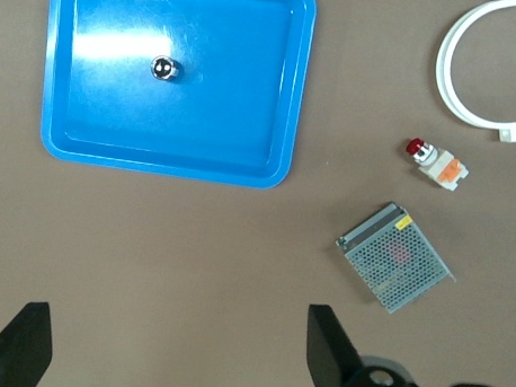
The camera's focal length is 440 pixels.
Prompt: If a sorter got both items wrong, which would it have put in the 'large' bin: the perforated metal box at <387, 248> or the blue tray at <233, 32>?
Response: The perforated metal box

Prompt: Is it a mistake to try to cover the perforated metal box at <387, 248> with a cloth cut exactly to the outline of the blue tray at <233, 32>?
Response: No

